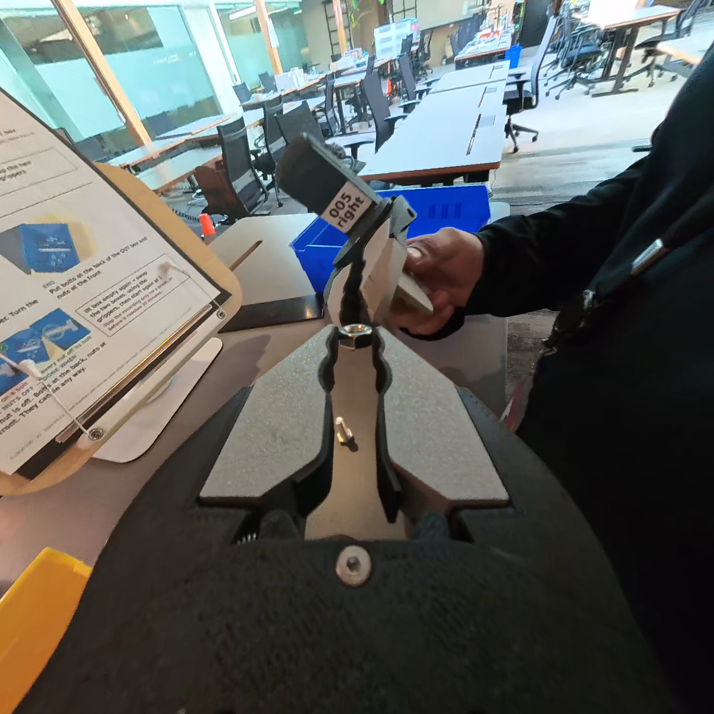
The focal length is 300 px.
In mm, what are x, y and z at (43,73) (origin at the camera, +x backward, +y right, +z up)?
(-3947, -4133, 3741)

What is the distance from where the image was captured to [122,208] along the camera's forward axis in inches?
14.67

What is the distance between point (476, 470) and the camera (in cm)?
6.9

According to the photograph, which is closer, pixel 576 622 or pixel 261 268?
pixel 576 622

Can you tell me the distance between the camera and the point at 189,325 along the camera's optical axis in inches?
15.49

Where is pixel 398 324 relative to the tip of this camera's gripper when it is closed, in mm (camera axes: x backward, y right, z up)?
(-116, 38, 14)

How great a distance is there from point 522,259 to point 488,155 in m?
1.66

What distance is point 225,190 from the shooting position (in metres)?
2.57

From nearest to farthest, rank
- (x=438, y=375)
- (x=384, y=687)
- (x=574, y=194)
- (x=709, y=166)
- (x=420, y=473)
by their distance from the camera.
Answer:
(x=384, y=687), (x=420, y=473), (x=438, y=375), (x=709, y=166), (x=574, y=194)

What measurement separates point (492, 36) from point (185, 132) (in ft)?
14.94

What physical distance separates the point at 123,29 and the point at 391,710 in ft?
24.78

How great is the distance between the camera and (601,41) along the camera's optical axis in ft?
13.29

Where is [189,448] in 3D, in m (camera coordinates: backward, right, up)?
(-0.075, -0.042, -0.023)

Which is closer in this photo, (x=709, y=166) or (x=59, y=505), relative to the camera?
(x=709, y=166)

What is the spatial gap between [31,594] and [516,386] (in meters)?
0.45

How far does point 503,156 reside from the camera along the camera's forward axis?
11.085 ft

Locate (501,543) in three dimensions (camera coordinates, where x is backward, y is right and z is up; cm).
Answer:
(-5.6, 2.7, -3.5)

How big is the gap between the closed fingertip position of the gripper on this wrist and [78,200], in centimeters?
40.6

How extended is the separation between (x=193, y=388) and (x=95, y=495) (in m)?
0.17

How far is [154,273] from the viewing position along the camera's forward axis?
38.3 cm

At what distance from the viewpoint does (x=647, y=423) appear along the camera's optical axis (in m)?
0.16

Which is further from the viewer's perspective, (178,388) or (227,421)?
(178,388)

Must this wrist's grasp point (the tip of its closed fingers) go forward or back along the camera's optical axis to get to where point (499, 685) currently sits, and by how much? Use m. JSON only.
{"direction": "back", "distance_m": 0.114}

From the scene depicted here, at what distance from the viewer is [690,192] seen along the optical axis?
0.578 ft

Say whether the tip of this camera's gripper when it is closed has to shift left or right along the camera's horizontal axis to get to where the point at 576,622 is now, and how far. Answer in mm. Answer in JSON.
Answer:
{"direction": "right", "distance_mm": 33}

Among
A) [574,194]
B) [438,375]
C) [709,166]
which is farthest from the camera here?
[574,194]

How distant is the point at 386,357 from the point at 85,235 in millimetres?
419
